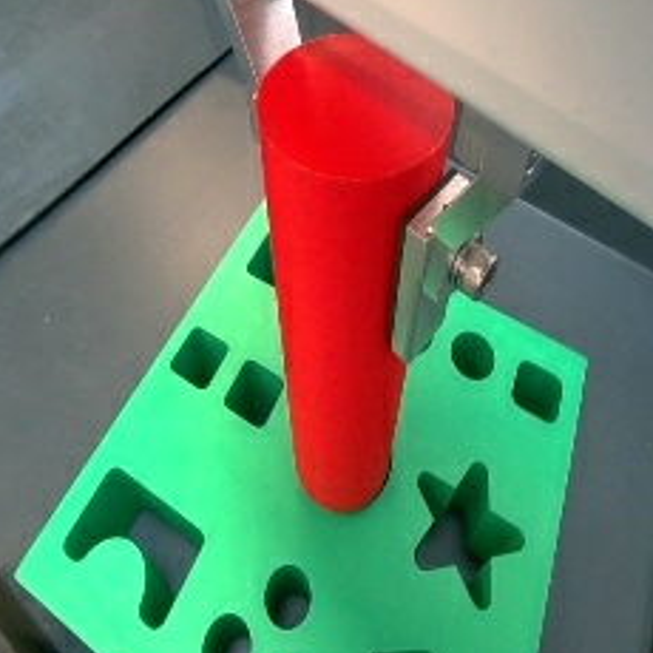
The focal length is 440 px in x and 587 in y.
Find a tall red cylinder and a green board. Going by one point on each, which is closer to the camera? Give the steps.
Tall red cylinder: at (353, 137), depth ≈ 10.9 cm
Green board: at (486, 424), depth ≈ 24.7 cm
Comparison: 10.9 < 24.7
Closer: tall red cylinder
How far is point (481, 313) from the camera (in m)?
0.280
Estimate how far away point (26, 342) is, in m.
0.325
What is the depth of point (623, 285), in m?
0.358
